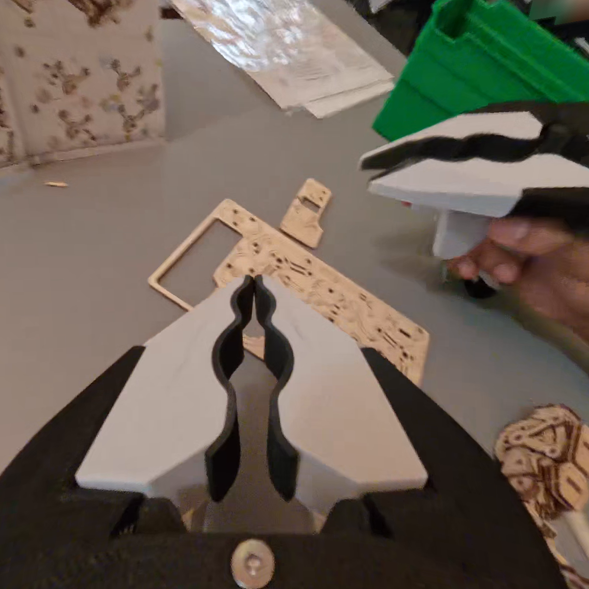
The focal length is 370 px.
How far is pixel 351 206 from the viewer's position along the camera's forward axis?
12.18 inches

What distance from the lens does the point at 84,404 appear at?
0.242ft

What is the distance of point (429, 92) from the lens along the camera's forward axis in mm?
349

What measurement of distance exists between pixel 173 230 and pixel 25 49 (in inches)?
4.23

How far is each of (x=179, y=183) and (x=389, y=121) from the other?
23.8 centimetres

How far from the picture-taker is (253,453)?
0.559 ft

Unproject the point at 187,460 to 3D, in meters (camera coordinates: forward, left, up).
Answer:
(0.064, 0.020, -0.030)

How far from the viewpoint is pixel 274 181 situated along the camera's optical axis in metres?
0.284

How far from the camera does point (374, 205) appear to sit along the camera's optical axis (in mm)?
323

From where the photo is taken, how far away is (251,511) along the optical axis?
0.157 meters

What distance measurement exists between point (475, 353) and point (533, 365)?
0.187ft

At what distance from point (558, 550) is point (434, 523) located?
0.229 metres

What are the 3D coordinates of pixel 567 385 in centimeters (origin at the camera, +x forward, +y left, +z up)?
(30.4, -20.6, -7.1)

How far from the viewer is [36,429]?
5.39 inches

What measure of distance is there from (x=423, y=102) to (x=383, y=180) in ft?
0.726

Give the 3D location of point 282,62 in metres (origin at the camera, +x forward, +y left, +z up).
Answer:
(0.388, 0.015, 0.233)

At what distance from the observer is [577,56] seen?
451 millimetres
